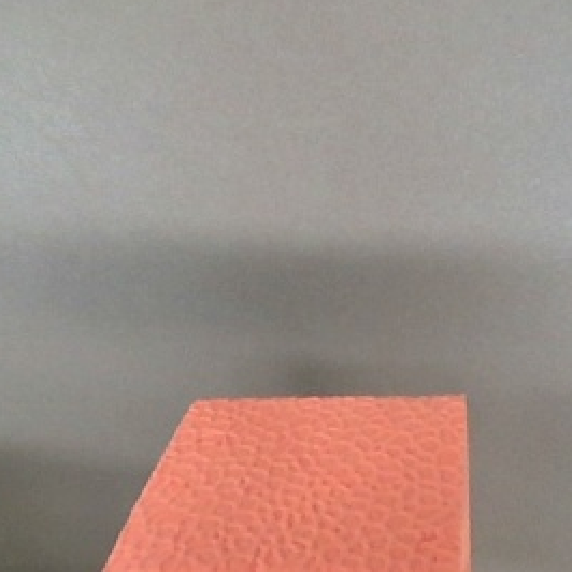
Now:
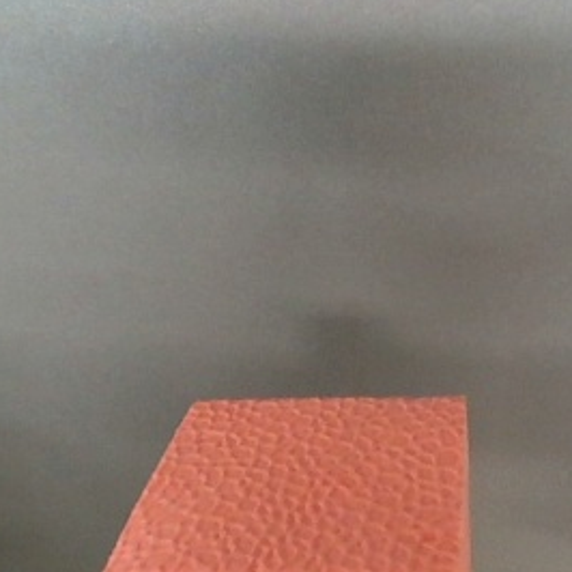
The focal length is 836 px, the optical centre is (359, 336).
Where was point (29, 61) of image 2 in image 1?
[106, 101]
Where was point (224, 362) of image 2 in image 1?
[269, 383]
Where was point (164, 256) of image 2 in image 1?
[218, 281]
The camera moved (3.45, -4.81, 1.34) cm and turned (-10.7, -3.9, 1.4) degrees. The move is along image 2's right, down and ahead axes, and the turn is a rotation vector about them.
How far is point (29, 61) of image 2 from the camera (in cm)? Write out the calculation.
In image 1: (106, 101)
Lens distortion: small
Without the rotation = (106, 101) rotated by (10.7, 3.9, -1.4) degrees = (143, -66)
Parallax in y = -66 - 61 = -127 px
Pixels from centre = -66 - 336 = -402 px
Depth = (focal length * move down - pixels from centre * move ahead) / parallax = (836 * (-4.81) - (-402) * 1.34) / (-127) = (-4021.16 - (-538.68)) / (-127) = -3482.48 / (-127) = 27.4 cm
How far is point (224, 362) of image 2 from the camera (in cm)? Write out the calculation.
In image 1: (269, 383)
Lens distortion: small
Without the rotation = (269, 383) rotated by (10.7, 3.9, -1.4) degrees = (325, 228)
Parallax in y = 228 - 362 = -134 px
Pixels from centre = 228 - 336 = -108 px
Depth = (focal length * move down - pixels from centre * move ahead) / parallax = (836 * (-4.81) - (-108) * 1.34) / (-134) = (-4021.16 - (-144.72)) / (-134) = -3876.44 / (-134) = 28.9 cm
